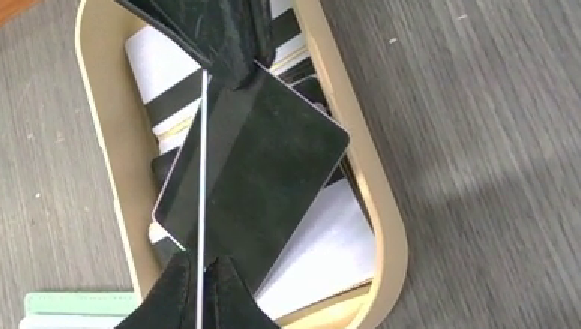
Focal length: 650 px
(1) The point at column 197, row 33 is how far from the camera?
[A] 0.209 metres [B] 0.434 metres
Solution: A
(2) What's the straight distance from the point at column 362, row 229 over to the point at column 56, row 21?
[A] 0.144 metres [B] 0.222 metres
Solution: B
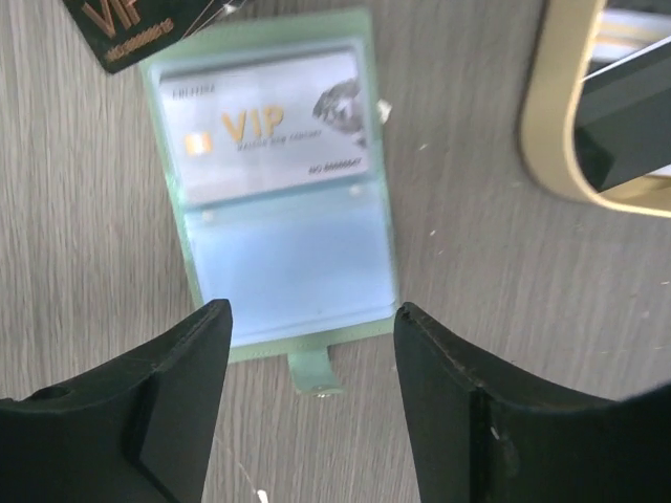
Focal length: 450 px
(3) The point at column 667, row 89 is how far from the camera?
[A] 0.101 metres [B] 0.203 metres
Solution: B
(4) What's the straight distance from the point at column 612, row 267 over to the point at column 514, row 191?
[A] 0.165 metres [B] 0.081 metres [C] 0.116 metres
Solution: B
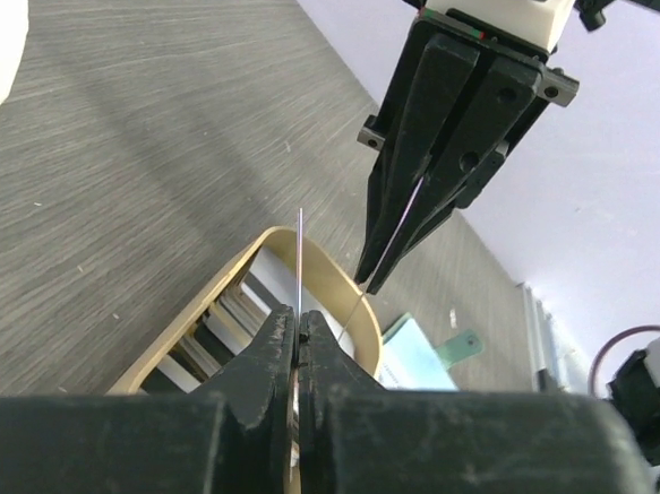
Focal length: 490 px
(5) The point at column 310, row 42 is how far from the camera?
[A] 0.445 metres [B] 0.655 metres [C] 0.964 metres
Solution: B
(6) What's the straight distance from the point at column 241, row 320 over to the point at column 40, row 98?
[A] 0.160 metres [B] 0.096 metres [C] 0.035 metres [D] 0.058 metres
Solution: A
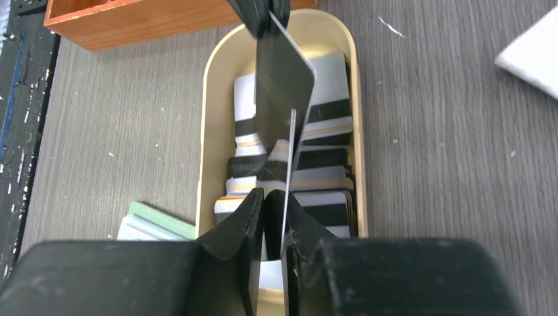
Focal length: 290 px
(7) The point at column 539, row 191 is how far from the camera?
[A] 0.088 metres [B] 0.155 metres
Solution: B
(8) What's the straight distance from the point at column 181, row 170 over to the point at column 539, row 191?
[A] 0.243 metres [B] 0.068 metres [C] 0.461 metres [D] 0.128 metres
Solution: A
